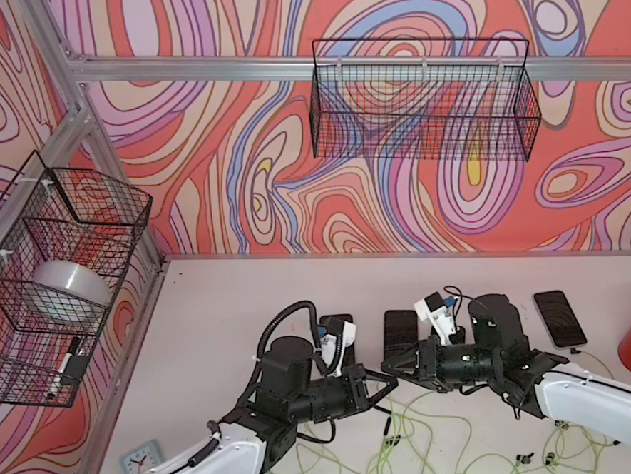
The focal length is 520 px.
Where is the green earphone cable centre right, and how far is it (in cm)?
(462, 472), 89.9 cm
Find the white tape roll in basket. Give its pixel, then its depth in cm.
(76, 278), 75.3 cm
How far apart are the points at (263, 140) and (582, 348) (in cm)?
76.8
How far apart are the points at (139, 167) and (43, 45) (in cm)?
26.4
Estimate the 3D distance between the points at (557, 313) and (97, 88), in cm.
99.6
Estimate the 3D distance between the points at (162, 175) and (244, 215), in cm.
18.4
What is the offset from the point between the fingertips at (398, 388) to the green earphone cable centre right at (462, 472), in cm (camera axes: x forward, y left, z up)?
8.5, -11.3, -15.8
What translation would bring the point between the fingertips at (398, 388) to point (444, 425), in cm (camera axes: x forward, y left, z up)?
14.2, -8.9, -9.0
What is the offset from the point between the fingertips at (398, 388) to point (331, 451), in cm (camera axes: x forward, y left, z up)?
10.3, 11.4, -12.6
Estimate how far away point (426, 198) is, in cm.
115.8
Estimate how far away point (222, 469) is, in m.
0.553
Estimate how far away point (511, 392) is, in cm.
67.5
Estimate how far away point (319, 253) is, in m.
1.261
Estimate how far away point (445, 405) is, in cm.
99.5
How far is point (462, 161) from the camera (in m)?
1.092
